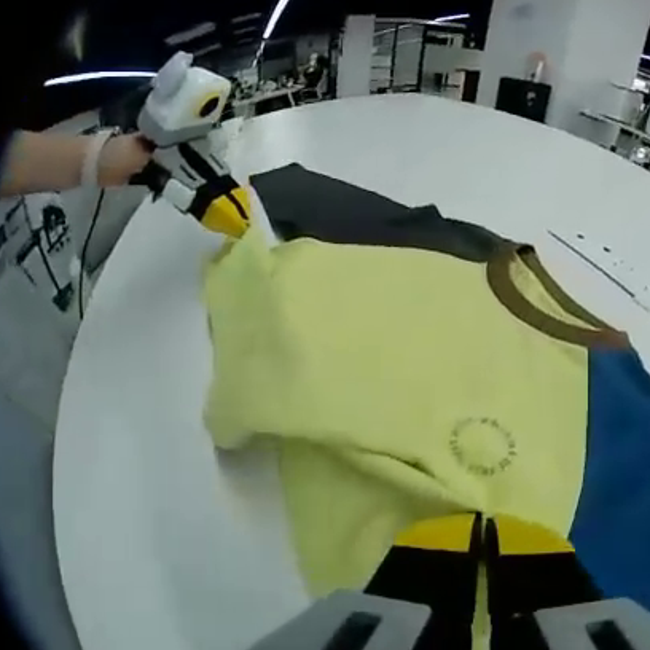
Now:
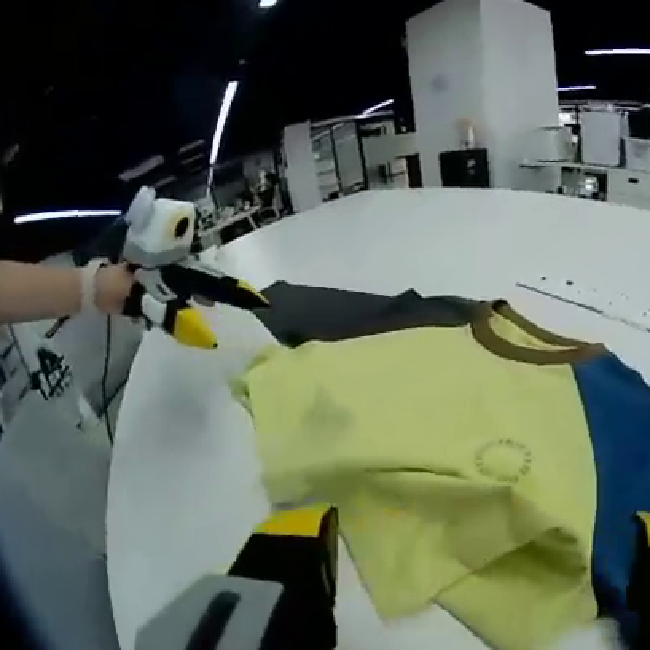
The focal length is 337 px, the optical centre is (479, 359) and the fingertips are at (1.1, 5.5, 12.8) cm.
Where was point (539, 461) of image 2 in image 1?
[522, 456]
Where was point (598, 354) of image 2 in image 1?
[620, 346]
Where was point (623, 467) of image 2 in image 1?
[611, 489]
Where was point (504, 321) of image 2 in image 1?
[526, 271]
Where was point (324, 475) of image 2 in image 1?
[269, 424]
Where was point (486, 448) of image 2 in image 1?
[467, 423]
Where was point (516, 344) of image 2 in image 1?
[534, 305]
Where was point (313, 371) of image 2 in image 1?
[296, 277]
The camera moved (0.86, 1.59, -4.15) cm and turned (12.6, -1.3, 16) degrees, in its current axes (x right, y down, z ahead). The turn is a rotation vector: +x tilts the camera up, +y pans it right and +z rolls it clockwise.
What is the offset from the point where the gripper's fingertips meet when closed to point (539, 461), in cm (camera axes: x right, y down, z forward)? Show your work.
Same point in image 1: (522, 456)
Lens distortion: small
With the camera's turn undone = (522, 456) rotated by (-12.6, 1.3, -16) degrees = (572, 524)
Parallax in y = 524 - 461 = 63 px
Pixels from centre = 524 - 359 = 165 px
Depth = (focal length × move down - pixels from centre × move ahead) / parallax = (337 × 1.59 - 165 × (-4.15)) / 63 = (535.83 - (-684.75)) / 63 = 1220.58 / 63 = 19.4 cm
Right of the camera ≈ 3.6 cm
Down from the camera ≈ 6.1 cm
Offset = (right, down, depth) - fingertips = (3.6, 6.1, 19.4) - (1.1, 5.5, 12.8) = (2.5, 0.6, 6.6) cm
Would the fingertips close on that exact spot? no
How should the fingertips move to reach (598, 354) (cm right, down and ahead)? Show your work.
Same point in image 1: (620, 346)
Lens distortion: small
With the camera's turn undone = (620, 346) rotated by (-12.6, 1.3, -16) degrees = (631, 380)
Parallax in x = 631 - 598 = 33 px
Pixels from centre = 631 - 479 = 152 px
Depth = (focal length × move right - pixels from centre × move ahead) / parallax = (337 × 0.86 - 152 × (-4.15)) / 33 = (289.82 - (-630.8)) / 33 = 920.62 / 33 = 27.9 cm
Right of the camera ≈ 10.3 cm
Down from the camera ≈ -0.4 cm
Offset = (right, down, depth) - fingertips = (10.3, -0.4, 27.9) - (1.1, 5.5, 12.8) = (9.2, -5.9, 15.1) cm
Would the fingertips close on that exact spot? no
